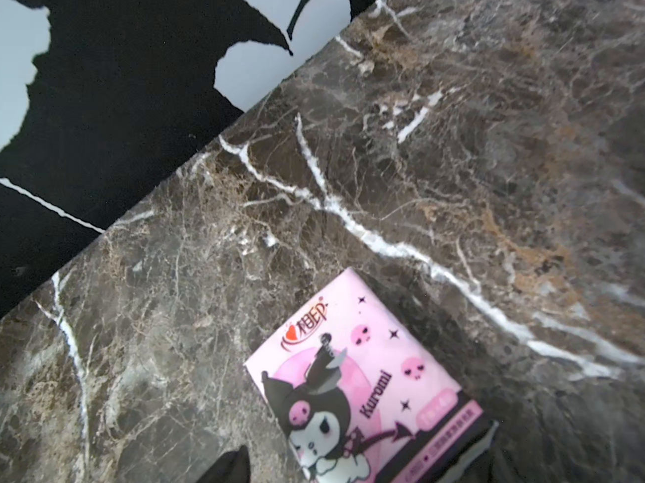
Before approaching the pink cartoon pack, the arm must first move 6 mm right and 6 mm up.
The forward offset of the pink cartoon pack from the gripper's fingertips along the gripper's axis is 5 mm.
